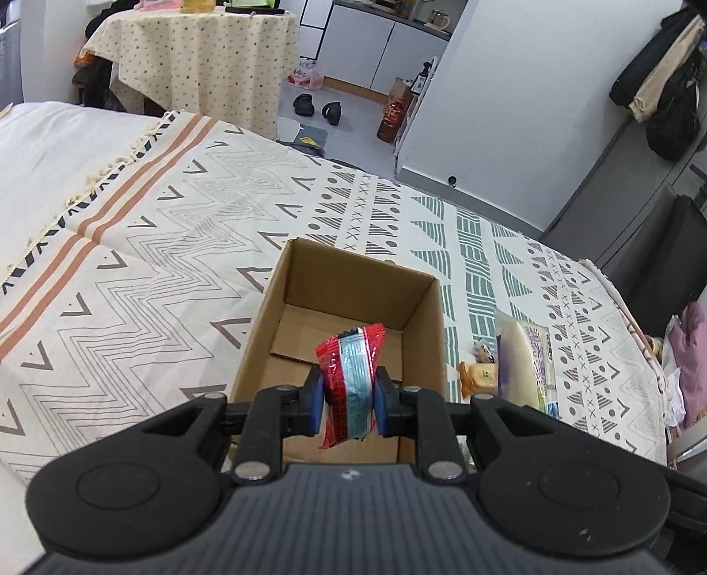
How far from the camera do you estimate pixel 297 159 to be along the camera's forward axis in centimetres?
58.9

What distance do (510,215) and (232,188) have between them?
61.21 inches

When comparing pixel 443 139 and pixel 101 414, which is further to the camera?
pixel 443 139

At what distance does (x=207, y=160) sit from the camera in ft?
1.696

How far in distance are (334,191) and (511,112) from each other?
1214mm

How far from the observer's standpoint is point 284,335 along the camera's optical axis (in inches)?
13.34

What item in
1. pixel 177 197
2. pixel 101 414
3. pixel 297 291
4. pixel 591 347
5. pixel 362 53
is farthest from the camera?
pixel 362 53

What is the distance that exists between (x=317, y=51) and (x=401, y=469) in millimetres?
2900

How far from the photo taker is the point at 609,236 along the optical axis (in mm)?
1113

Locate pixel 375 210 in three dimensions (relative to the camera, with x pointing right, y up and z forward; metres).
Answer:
(0.046, 0.144, 0.551)

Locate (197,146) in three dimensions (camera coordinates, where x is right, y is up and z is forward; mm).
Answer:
(-290, 284, 535)

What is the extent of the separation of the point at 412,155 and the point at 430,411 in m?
1.645

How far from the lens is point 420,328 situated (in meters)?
0.319

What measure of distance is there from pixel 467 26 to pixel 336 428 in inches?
60.40

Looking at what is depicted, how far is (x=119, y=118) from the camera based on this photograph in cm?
53.3

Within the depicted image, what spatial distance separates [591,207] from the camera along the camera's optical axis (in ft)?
4.149

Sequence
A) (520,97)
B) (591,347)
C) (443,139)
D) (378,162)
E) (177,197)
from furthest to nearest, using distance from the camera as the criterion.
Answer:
(378,162), (443,139), (520,97), (591,347), (177,197)

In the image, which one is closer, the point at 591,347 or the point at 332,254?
the point at 332,254

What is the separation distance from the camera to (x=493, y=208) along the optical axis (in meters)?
1.583

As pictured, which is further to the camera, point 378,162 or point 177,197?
point 378,162

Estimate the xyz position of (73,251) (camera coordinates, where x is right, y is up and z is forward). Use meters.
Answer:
(-0.370, 0.058, 0.322)

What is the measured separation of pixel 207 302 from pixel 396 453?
254mm

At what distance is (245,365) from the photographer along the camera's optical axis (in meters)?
0.213
